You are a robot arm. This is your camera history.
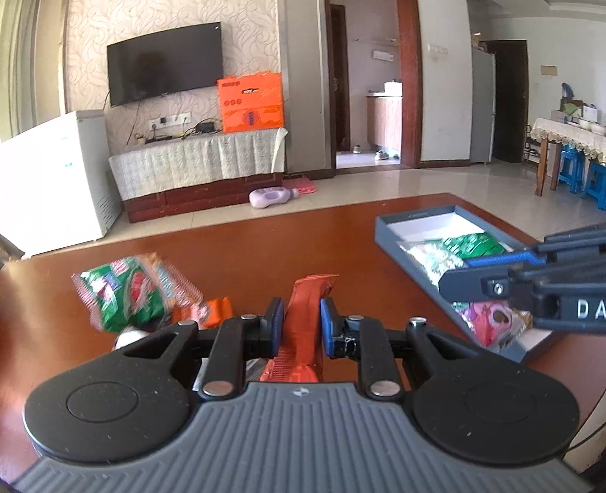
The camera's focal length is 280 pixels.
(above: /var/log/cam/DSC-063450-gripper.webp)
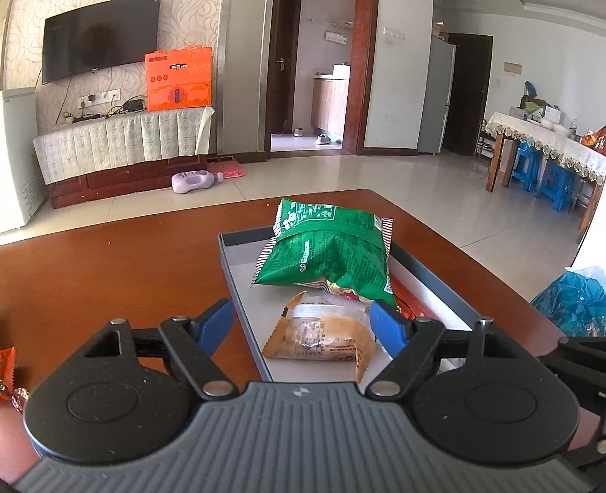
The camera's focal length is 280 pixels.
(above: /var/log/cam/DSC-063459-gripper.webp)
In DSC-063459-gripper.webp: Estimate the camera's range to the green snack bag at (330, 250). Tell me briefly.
Roughly 22 cm from the viewpoint.
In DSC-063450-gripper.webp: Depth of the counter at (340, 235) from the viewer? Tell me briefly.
About 45 cm from the camera.
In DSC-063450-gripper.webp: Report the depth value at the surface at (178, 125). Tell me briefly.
Around 190 cm.
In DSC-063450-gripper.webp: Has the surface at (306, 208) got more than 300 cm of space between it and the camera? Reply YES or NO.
NO
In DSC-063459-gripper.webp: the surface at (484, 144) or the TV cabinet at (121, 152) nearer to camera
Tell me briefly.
The TV cabinet at (121, 152).
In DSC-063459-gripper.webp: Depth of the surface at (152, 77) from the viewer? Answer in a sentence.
It's 125 cm away.
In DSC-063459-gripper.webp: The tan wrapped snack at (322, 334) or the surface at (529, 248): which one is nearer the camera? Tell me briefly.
The tan wrapped snack at (322, 334), it seems.
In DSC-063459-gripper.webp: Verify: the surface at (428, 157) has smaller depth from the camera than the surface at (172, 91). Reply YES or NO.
NO
